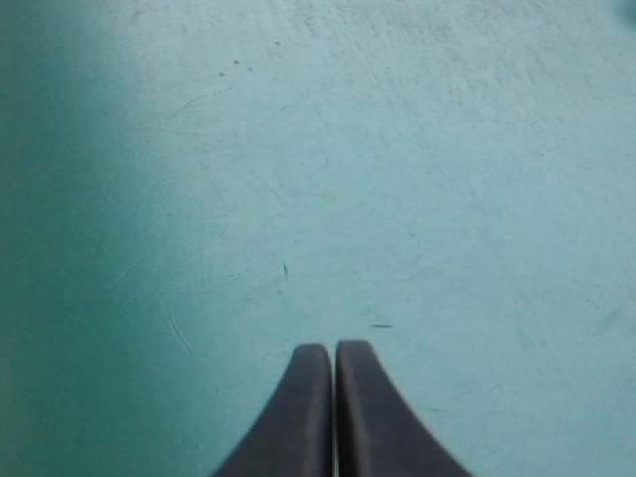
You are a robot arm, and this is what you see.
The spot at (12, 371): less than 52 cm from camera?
yes
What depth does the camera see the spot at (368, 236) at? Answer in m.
Looks like 0.314 m.
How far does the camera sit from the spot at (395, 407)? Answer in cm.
Its depth is about 9.2 cm.
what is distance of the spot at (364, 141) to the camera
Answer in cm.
35.2 cm, roughly.
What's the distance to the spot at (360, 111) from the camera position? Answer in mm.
Estimated at 366 mm.
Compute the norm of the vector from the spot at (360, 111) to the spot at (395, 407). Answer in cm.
That's roughly 28.9 cm.
